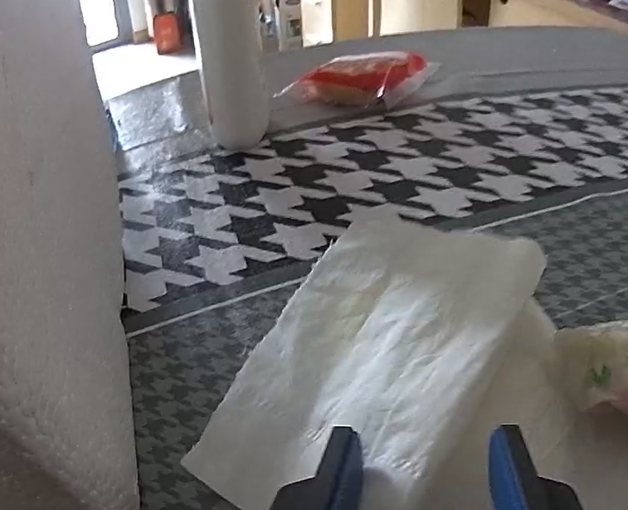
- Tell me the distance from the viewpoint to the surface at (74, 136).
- 16.8 cm or so.
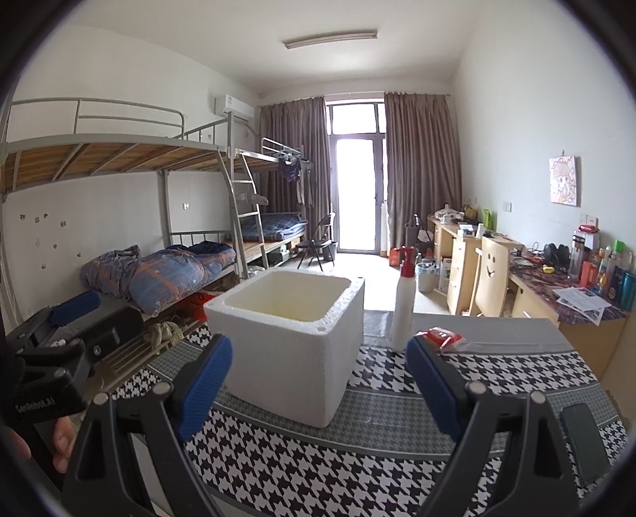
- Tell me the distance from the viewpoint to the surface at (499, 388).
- 29.2 cm or so.
